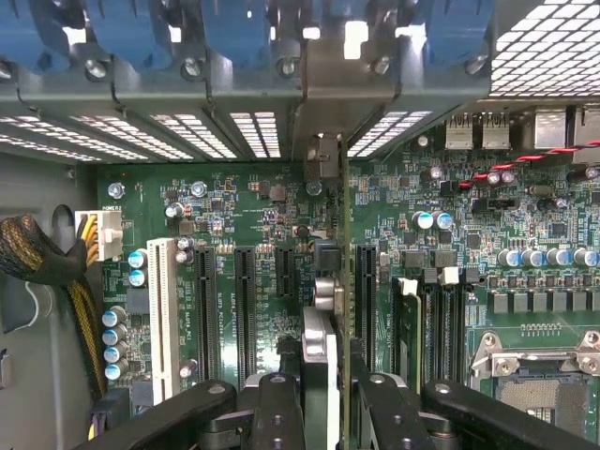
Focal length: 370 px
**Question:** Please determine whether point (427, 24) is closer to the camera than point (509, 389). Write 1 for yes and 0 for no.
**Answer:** 1

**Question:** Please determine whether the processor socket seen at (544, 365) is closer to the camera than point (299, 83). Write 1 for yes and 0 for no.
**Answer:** 0

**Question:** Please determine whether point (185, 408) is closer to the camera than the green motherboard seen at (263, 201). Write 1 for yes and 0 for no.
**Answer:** 1

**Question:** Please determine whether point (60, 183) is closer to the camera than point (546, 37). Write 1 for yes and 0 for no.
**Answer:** 0

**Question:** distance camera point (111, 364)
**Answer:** 18.5 cm

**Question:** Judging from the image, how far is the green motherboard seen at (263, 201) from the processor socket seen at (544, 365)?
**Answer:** 17.2 cm

